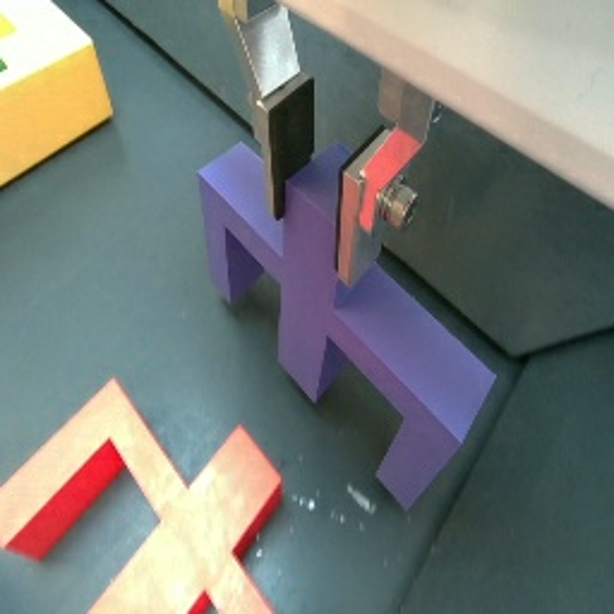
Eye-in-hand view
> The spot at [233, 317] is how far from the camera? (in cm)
25.6 cm.
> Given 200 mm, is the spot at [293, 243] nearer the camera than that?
Yes.
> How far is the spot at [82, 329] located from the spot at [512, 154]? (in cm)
29.2 cm.
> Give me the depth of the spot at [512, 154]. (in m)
0.238 m.
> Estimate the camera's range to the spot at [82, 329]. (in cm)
24.5 cm.
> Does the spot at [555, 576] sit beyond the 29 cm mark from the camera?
No.
